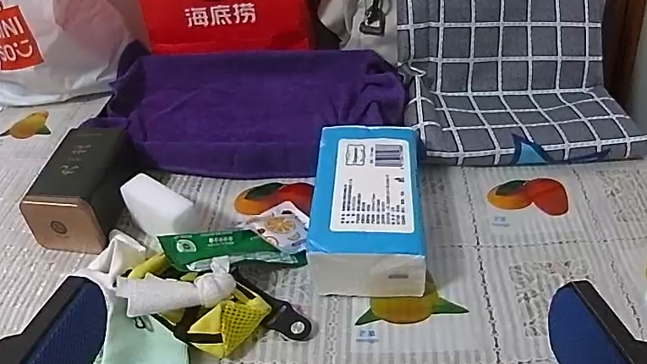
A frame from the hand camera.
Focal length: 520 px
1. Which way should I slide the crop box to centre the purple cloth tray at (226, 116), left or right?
Left.
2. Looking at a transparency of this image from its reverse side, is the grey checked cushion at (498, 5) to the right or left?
Left.
